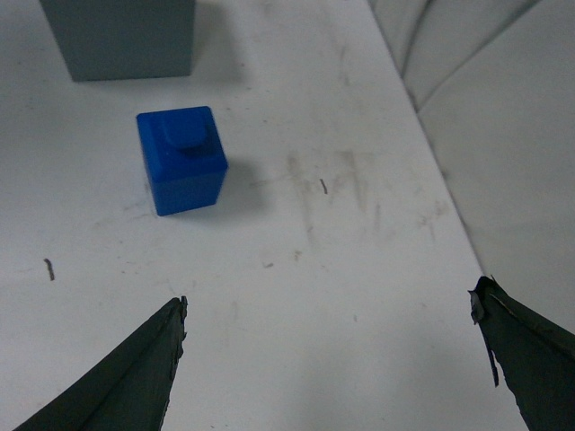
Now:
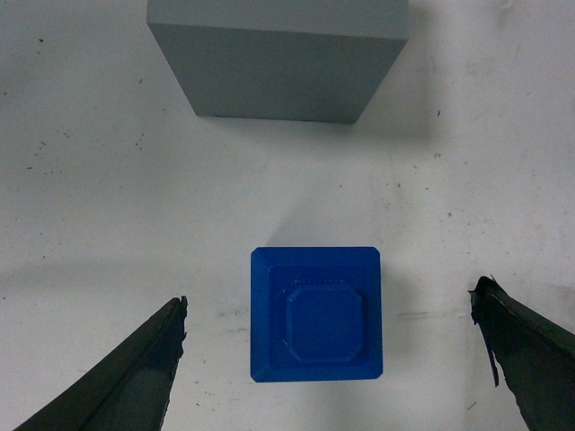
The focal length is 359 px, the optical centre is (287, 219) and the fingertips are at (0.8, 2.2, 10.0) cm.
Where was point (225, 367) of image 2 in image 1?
[138, 242]
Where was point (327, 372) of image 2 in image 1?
[195, 165]
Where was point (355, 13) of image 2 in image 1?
out of view
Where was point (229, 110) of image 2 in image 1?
[99, 74]
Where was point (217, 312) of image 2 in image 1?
[123, 207]
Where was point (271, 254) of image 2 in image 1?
[148, 116]
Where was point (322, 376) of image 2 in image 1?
[191, 171]
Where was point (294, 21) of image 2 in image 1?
out of view
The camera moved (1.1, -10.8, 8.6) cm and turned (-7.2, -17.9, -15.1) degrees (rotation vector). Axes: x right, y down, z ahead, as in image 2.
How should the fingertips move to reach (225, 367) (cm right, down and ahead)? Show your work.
In image 1: (138, 242)
Lens distortion: small
Corrected for the turn = (138, 242) rotated by (7.2, 17.9, 15.1) degrees = (261, 174)
Disparity in y = 174 - 367 = -193 px
Pixels from centre = 174 - 219 = -45 px
Depth = (focal length · move down - pixels from centre · move ahead) / disparity = (359 · (-10.8) - (-45) · 8.6) / (-193) = (-3877.2 - (-387)) / (-193) = -3490.2 / (-193) = 18.1 cm
Right of the camera = (x - centre x) · depth / focal length = (225 - 287) · 18.1 / 359 = -3.1 cm
Down from the camera = (y - centre y) · depth / focal length = (367 - 219) · 18.1 / 359 = 7.5 cm
From the fingertips = (right, down, depth) - fingertips = (-3.1, 7.5, 18.1) - (0.8, 2.2, 10.0) = (-3.9, 5.3, 8.1) cm
Between the fingers? no
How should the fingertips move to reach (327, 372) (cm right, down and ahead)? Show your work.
In image 1: (195, 165)
Lens distortion: small
Corrected for the turn = (195, 165) rotated by (7.2, 17.9, 15.1) degrees = (330, 112)
Disparity in y = 112 - 372 = -260 px
Pixels from centre = 112 - 219 = -107 px
Depth = (focal length · move down - pixels from centre · move ahead) / disparity = (359 · (-10.8) - (-107) · 8.6) / (-260) = (-3877.2 - (-920.2)) / (-260) = -2957 / (-260) = 11.4 cm
Right of the camera = (x - centre x) · depth / focal length = (327 - 287) · 11.4 / 359 = 1.3 cm
Down from the camera = (y - centre y) · depth / focal length = (372 - 219) · 11.4 / 359 = 4.9 cm
From the fingertips = (right, down, depth) - fingertips = (1.3, 4.9, 11.4) - (0.8, 2.2, 10.0) = (0.5, 2.7, 1.4) cm
Between the fingers? no
